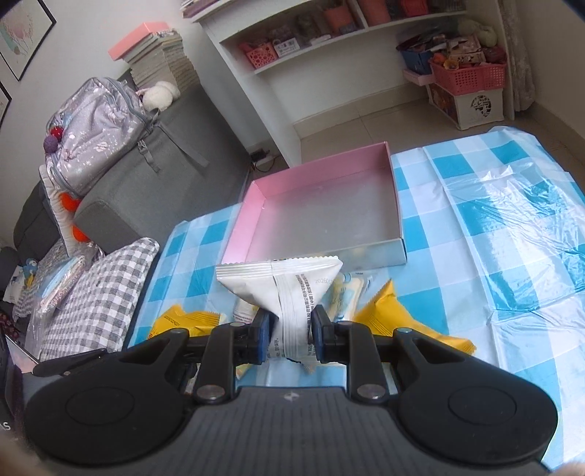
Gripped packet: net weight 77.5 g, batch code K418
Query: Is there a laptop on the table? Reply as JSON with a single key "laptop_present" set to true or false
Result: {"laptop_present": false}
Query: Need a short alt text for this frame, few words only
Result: Gripper holding a packet above a table
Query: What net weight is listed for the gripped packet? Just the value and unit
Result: 77.5 g
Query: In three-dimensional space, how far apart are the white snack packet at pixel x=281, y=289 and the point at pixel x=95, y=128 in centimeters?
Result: ~75.9 cm
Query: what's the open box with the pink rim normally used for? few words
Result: Holding or sorting small items
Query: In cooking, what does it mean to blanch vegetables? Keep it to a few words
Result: Boil briefly, then chill in ice water
